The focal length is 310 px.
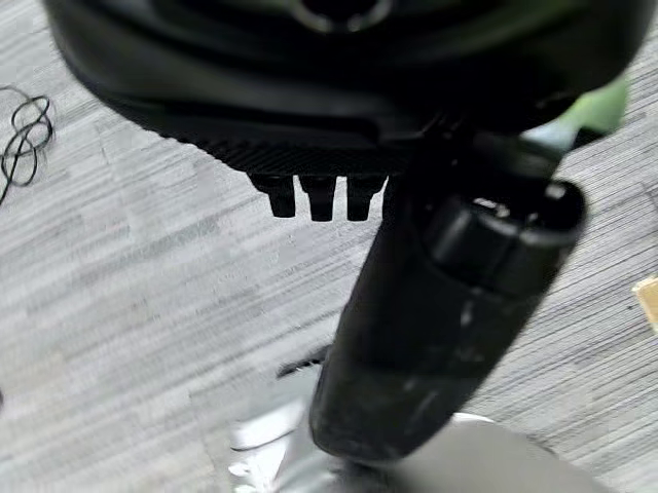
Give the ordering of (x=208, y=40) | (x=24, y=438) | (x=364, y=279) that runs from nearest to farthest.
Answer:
(x=208, y=40) → (x=364, y=279) → (x=24, y=438)

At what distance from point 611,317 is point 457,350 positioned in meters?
0.69

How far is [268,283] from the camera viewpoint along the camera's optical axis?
63.7 centimetres

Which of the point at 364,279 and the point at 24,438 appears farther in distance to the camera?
the point at 24,438

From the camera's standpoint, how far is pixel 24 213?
0.70m

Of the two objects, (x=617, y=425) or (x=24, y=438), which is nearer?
(x=617, y=425)

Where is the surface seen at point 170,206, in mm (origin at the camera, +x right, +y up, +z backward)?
(-375, 112, -671)

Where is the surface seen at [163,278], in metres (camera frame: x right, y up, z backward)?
(-0.378, -0.041, -0.654)

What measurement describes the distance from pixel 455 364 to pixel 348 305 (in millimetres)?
28

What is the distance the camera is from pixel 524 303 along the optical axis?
0.05m

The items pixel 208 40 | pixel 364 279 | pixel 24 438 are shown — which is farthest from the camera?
pixel 24 438

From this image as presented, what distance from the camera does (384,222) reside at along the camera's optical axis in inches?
2.59

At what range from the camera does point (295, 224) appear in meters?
0.65

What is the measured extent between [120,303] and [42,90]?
0.56 metres

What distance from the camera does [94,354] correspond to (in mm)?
646

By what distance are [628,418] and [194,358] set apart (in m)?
0.81

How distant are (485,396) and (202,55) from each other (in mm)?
662

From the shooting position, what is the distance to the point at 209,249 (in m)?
0.66

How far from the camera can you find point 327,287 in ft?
2.06

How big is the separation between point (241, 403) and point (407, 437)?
0.61m

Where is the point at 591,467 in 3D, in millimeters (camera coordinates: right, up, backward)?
(431, -364, -543)

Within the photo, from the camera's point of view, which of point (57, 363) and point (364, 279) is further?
point (57, 363)

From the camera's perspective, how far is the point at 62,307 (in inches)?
26.08
